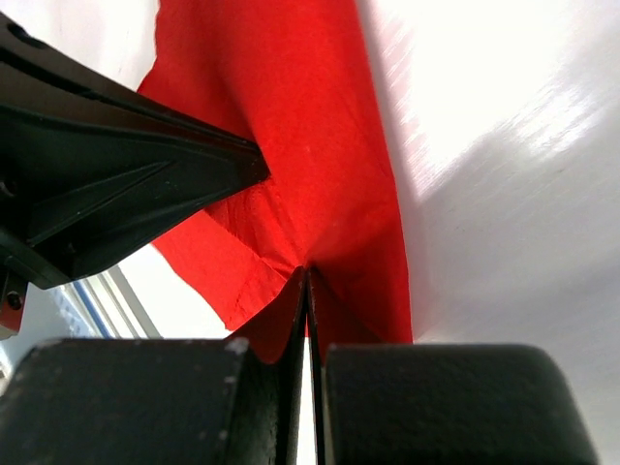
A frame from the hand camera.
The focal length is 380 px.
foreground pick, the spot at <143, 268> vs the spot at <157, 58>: The spot at <157, 58>.
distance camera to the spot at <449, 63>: 10.3 cm.
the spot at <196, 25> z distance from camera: 15.0 cm.
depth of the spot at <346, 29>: 11.3 cm.
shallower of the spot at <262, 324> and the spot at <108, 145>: The spot at <262, 324>.
